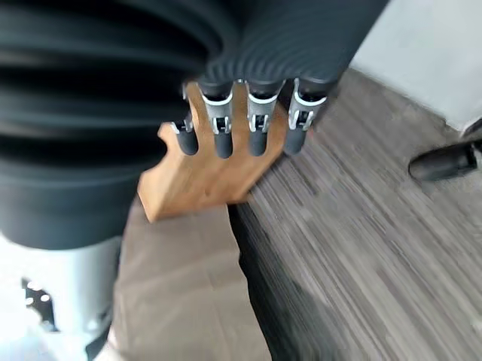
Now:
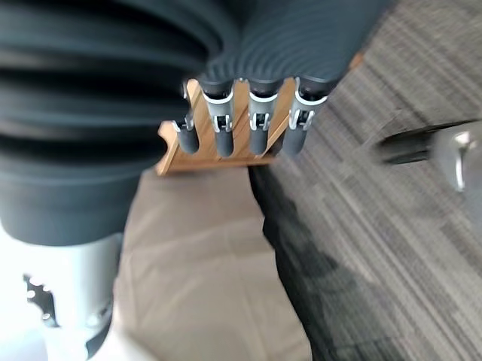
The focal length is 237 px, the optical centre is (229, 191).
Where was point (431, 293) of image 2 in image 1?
[370, 321]
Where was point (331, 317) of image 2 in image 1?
[297, 335]
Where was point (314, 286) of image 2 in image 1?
[284, 307]
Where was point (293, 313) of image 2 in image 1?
[259, 334]
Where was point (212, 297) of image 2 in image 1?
[191, 323]
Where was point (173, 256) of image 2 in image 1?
[160, 290]
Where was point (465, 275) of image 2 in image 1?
[393, 308]
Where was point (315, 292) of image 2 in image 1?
[285, 312]
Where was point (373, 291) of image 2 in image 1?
[328, 315]
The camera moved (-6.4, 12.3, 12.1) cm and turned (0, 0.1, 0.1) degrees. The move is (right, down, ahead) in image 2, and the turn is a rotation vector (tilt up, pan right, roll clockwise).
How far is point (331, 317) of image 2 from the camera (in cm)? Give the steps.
In image 1: (297, 335)
Lens distortion: small
Corrected for the turn = (297, 335) rotated by (0, -0.1, -0.1) degrees = (297, 335)
Parallax in x = 297 − 331 = -34 px
Pixels from centre = 297 − 229 = 68 px
Depth = (focal length × move right − pixels from centre × move ahead) ÷ parallax = (237 × (-6.4) − 68 × 12.1) ÷ (-34) = (-1516.8 − 822.8) ÷ (-34) = -2339.6 ÷ (-34) = 68.8 cm
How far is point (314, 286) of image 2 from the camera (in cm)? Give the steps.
In image 1: (284, 307)
Lens distortion: small
Corrected for the turn = (284, 307) rotated by (0, -0.1, -0.1) degrees = (284, 307)
Parallax in x = 284 − 314 = -30 px
Pixels from centre = 284 − 229 = 55 px
Depth = (focal length × move right − pixels from centre × move ahead) ÷ parallax = (237 × (-6.4) − 55 × 12.1) ÷ (-30) = (-1516.8 − 665.5) ÷ (-30) = -2182.3 ÷ (-30) = 72.7 cm
